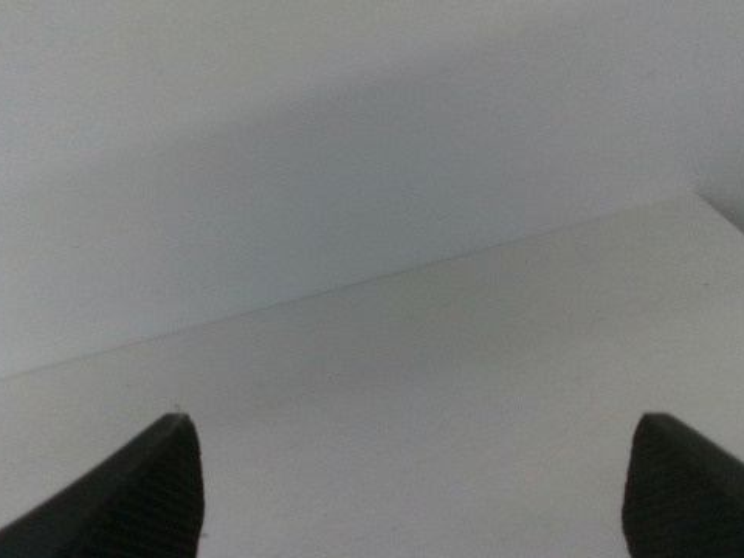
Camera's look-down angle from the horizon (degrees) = 24
